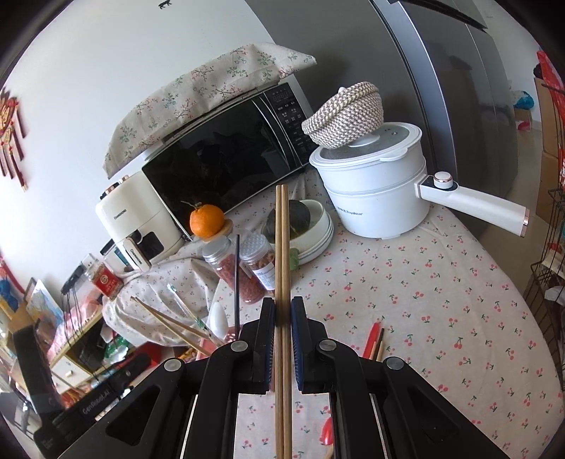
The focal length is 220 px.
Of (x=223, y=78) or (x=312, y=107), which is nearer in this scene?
(x=223, y=78)

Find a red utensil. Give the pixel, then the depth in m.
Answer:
(372, 335), 0.277 m

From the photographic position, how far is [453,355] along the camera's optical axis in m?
0.189

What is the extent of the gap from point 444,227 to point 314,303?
29.7cm

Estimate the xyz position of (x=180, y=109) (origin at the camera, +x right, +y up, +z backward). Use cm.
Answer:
(-24.2, 32.6, -39.2)

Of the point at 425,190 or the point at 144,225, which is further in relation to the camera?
the point at 144,225

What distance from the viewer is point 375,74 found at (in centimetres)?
37.8

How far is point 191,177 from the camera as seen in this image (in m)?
0.495

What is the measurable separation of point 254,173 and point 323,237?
0.264 m

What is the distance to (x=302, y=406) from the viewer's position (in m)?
0.239

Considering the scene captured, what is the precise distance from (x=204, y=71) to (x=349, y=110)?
360 millimetres

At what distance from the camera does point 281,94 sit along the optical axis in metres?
0.464

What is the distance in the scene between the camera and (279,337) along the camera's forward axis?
120mm

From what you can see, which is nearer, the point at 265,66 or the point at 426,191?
the point at 426,191

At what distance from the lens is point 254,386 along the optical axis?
0.212 ft

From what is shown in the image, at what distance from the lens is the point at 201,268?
613mm

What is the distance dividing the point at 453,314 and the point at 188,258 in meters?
0.645

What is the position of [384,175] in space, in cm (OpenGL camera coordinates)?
(15.7, 11.5, -30.4)
